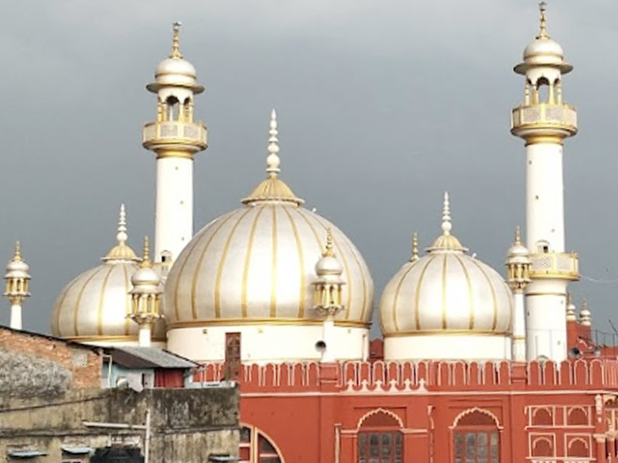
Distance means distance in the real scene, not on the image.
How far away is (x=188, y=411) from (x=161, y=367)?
12.3ft

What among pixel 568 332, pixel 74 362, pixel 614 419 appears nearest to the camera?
pixel 74 362

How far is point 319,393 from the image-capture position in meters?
35.4

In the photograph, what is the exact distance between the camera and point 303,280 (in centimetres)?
3809

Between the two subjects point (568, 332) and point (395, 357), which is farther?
point (568, 332)

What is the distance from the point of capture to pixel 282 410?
35.5 meters

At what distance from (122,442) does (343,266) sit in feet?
47.0

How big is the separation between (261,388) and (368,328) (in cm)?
551

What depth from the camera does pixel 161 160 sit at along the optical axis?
4606 centimetres

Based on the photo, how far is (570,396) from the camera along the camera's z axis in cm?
3505

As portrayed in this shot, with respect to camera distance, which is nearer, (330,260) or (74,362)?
(74,362)

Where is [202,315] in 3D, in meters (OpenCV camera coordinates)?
(-2.90, 2.28, 38.27)

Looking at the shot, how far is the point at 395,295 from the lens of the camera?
39.1 meters

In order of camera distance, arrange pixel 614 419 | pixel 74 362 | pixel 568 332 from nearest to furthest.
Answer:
pixel 74 362 < pixel 614 419 < pixel 568 332

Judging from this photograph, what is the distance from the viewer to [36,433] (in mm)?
25171

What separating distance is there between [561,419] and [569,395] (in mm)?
656

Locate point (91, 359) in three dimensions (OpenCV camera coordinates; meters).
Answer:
(-4.17, 2.45, 26.96)

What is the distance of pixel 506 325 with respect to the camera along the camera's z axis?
38.9 metres

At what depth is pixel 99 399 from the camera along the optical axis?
2594 centimetres

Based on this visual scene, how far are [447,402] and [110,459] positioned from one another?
1256cm

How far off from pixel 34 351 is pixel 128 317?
15.0 metres

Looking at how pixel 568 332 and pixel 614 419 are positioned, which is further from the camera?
pixel 568 332

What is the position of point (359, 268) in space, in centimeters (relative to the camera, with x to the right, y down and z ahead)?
(145, 105, 3997)
